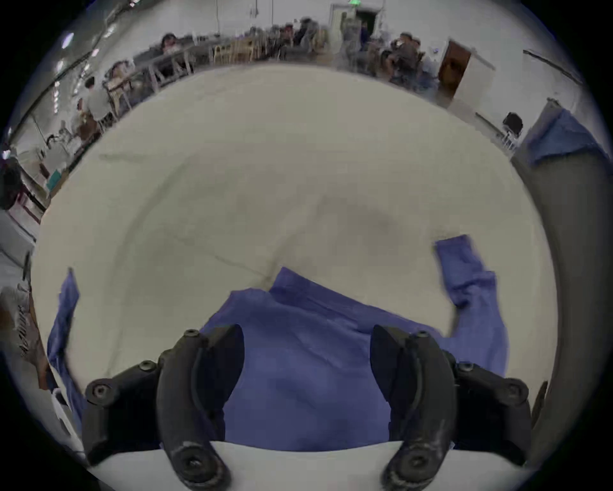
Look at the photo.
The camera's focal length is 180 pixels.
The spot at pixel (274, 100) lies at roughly 42.3 cm from the camera.
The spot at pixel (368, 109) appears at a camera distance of 42.7 cm.
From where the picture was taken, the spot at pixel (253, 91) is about 41.9 cm away.
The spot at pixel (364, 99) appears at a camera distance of 42.5 cm.
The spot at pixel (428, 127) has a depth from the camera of 42.8 cm.
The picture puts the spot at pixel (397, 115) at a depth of 42.6 cm.
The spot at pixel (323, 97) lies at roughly 42.2 cm from the camera.
